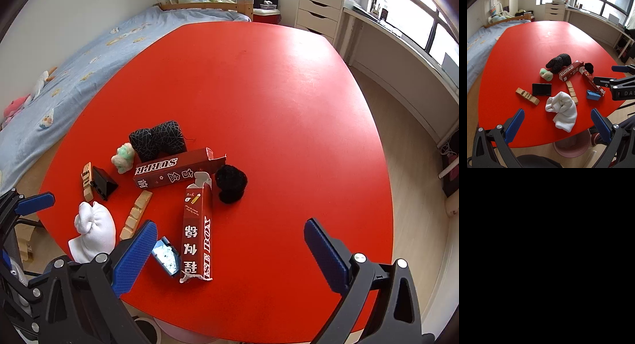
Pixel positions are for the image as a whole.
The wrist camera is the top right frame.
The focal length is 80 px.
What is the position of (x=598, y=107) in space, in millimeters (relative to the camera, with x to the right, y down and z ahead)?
(107, 54, 152)

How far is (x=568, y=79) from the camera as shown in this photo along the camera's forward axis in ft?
0.619

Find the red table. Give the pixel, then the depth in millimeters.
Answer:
(526, 54), 239 millimeters

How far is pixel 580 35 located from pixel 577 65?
292 mm

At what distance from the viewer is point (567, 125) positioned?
0.114 metres

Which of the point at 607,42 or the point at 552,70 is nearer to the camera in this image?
the point at 552,70

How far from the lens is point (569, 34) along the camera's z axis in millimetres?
353

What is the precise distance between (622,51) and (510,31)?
1.858 metres

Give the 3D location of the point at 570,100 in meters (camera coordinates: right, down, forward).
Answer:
(0.030, 0.025, 0.116)

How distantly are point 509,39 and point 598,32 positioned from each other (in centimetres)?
197.2

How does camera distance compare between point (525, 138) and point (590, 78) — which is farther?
point (590, 78)

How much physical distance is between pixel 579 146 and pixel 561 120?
43.4 centimetres

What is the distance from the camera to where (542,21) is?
0.496 metres

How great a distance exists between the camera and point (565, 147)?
424mm

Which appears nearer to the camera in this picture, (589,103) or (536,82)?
(589,103)

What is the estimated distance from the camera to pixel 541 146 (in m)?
0.447

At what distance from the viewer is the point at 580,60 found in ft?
0.776

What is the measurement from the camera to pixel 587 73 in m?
0.187
